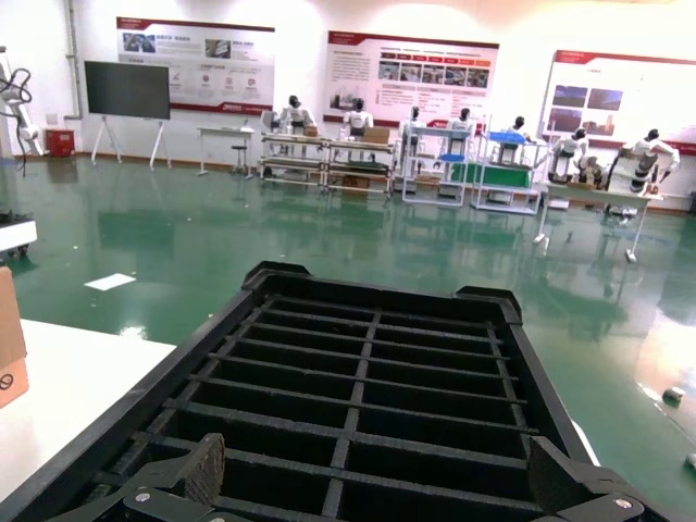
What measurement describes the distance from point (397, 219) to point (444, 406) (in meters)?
4.54

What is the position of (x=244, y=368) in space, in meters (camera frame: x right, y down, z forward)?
(-0.101, 0.100, 0.407)

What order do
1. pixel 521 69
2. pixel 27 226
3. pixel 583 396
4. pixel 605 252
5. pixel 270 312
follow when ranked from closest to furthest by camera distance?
1. pixel 270 312
2. pixel 583 396
3. pixel 27 226
4. pixel 605 252
5. pixel 521 69

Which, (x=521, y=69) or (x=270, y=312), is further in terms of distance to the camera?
(x=521, y=69)

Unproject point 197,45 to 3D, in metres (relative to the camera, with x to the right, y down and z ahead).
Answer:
(-2.206, -3.157, 6.093)

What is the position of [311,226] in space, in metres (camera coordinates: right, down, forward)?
(-0.389, -0.373, 4.289)

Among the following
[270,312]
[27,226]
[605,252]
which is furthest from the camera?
[605,252]

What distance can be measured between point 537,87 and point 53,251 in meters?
5.80

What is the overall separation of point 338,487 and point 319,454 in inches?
1.91

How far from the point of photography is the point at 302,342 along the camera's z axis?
18.63 inches

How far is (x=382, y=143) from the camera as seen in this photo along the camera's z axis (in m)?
5.67

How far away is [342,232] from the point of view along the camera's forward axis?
415.3 cm

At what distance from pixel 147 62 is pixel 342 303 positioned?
7155 millimetres

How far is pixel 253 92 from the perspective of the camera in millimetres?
6193

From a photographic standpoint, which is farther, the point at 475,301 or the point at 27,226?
the point at 27,226

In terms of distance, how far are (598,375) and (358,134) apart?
447.0 cm

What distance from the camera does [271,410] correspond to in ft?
1.20

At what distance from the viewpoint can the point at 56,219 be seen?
3802 millimetres

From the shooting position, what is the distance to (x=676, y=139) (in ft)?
18.16

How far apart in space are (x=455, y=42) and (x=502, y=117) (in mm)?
1194

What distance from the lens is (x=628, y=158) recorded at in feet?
13.57

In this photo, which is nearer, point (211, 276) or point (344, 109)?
point (211, 276)

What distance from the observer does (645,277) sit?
3.69 m
